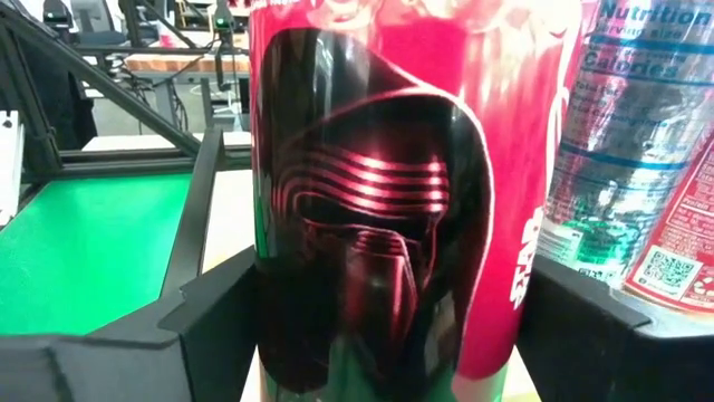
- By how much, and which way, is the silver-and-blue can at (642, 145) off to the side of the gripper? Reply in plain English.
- Should be 0.080 m to the right.
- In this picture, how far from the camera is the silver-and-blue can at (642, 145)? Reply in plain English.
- Approximately 0.113 m.
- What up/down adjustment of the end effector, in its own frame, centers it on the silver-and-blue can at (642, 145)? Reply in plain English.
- Nudge it 0.031 m up.
